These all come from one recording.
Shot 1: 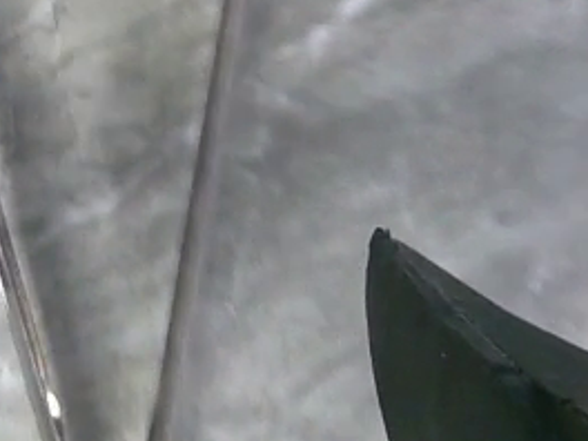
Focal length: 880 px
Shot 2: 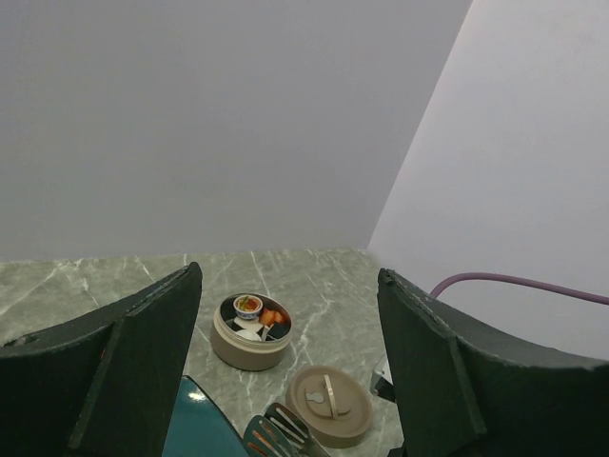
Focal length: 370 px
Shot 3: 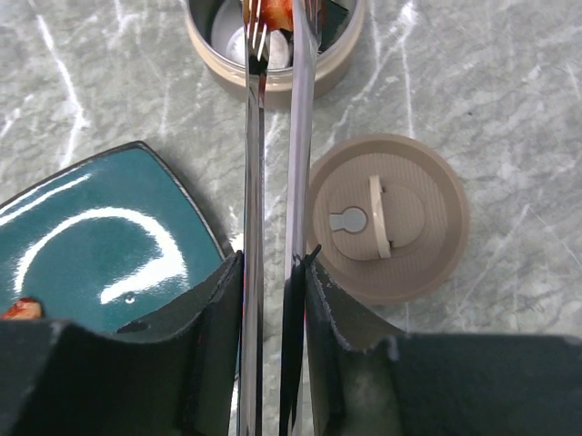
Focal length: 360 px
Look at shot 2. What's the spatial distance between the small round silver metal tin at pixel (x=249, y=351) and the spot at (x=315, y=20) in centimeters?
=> 55.7 cm
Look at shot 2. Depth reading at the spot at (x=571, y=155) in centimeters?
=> 66.8 cm
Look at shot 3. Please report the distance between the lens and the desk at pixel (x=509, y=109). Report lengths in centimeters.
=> 26.0 cm
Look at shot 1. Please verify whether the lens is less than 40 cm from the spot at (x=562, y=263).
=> Yes
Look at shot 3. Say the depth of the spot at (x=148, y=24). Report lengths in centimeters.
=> 27.7 cm
